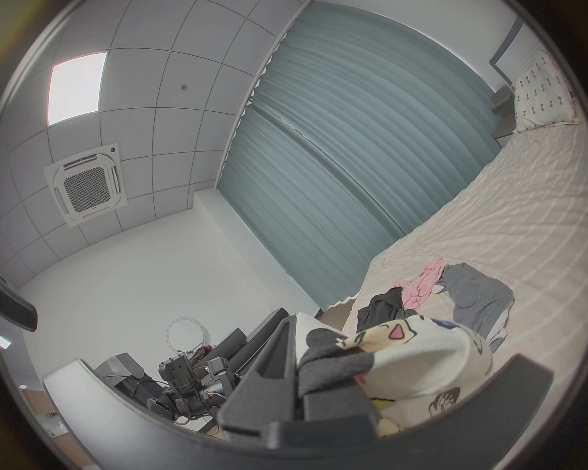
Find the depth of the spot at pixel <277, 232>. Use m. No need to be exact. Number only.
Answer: 2.29
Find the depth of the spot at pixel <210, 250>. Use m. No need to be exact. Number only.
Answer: 2.41
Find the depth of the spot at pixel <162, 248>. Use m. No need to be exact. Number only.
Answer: 1.98
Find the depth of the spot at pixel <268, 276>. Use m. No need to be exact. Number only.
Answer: 2.26
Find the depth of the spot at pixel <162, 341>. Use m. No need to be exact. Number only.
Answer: 1.32
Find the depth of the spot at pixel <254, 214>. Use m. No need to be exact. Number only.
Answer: 2.43
